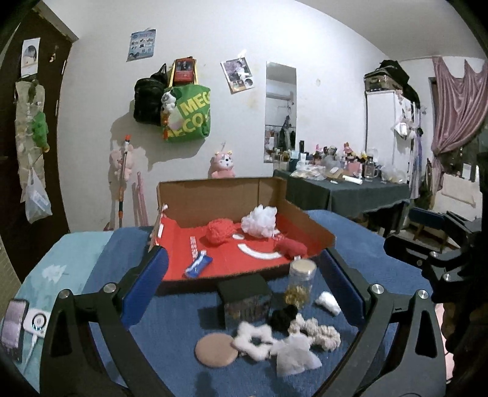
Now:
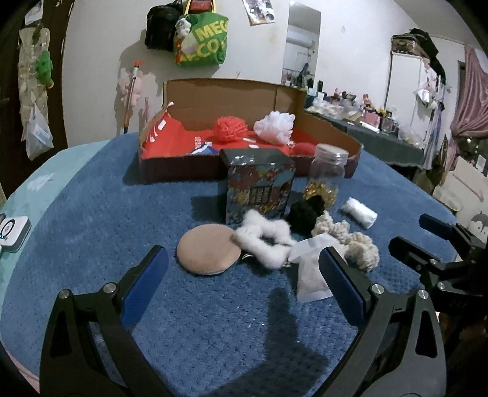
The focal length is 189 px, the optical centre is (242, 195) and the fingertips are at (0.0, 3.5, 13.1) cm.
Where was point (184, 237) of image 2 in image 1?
[199, 343]
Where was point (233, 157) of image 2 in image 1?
[226, 295]
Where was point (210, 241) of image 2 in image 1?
[217, 347]
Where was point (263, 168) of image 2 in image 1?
[247, 299]
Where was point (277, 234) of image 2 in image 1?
[262, 336]
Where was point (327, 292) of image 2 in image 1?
[297, 370]
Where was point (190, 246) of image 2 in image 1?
[204, 351]
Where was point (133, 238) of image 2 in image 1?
[162, 346]
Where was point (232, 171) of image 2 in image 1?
[227, 305]
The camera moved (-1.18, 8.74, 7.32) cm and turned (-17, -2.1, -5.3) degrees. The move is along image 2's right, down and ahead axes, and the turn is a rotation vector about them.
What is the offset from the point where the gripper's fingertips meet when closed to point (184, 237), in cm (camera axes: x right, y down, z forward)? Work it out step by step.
In image 1: (199, 343)
Lens distortion: too large to triangulate
Depth by eye ≈ 15.2 cm
Right of the camera ≈ -4.9 cm
Down from the camera ≈ 3.6 cm
Offset = (right, down, depth) - fingertips = (-4.9, 3.6, 15.2) - (0.0, 3.5, 13.1) = (-4.9, 0.1, 2.1) cm
Is that point where the fingertips would close? no
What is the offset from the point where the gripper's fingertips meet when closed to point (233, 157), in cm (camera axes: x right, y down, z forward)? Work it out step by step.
In image 1: (226, 295)
Lens distortion: too large to triangulate
Depth by eye ≈ 16.8 cm
Right of the camera = (x - centre x) × depth / focal length = (233 - 242) × 16.8 / 189 = -0.8 cm
Down from the camera = (y - centre y) × depth / focal length = (157 - 195) × 16.8 / 189 = -3.4 cm
Offset = (right, down, depth) - fingertips = (-0.8, -3.4, 16.8) - (0.0, 3.5, 13.1) = (-0.8, -6.9, 3.7) cm
Is that point where the fingertips would close? no
